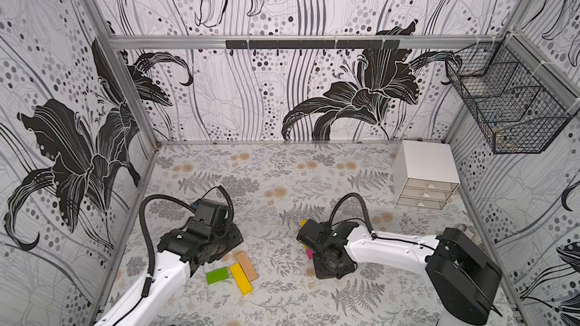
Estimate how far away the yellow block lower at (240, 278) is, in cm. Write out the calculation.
True size: about 9.4 cm
Edge pixels: (232, 264), (248, 293)
Apparent size = sqrt((248 - 232)^2 + (293 - 264)^2) = 33 px
Focal length: about 310 px
Distance from the camera = focal length * true size / apparent size = 310 * 9.4 / 33 = 88.3 cm
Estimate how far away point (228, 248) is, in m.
0.732
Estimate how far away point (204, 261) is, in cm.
59.1
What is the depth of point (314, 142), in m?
1.271
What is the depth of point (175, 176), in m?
1.136
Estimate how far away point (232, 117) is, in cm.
118.6
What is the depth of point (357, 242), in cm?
60.7
